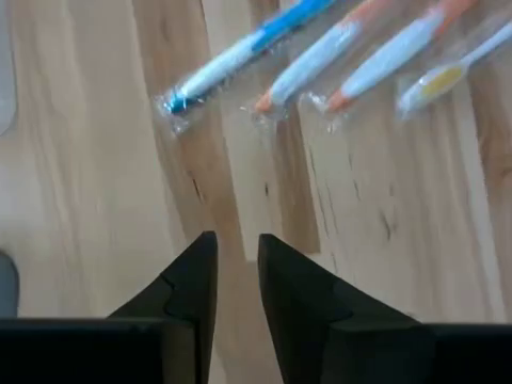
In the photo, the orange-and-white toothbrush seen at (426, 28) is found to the right of the gripper.
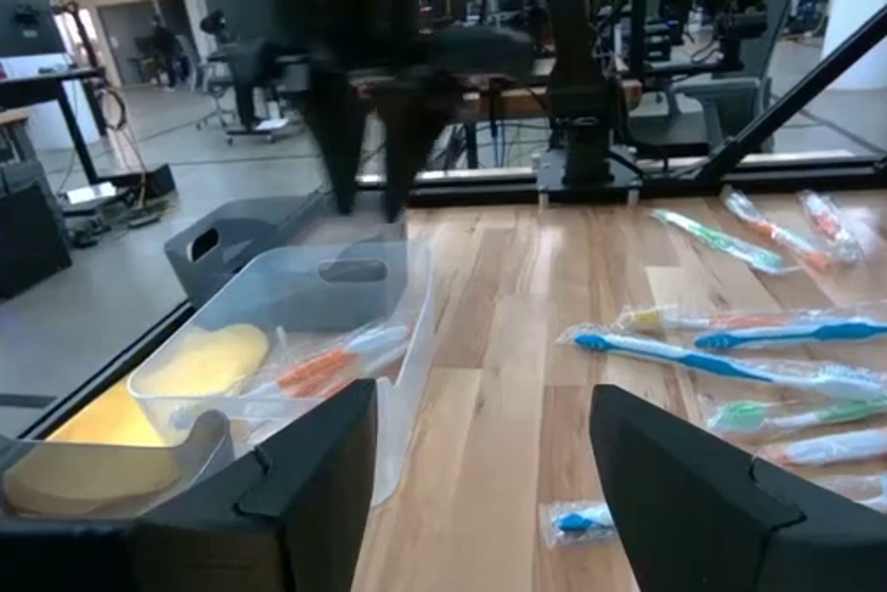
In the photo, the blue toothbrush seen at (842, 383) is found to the right of the gripper.
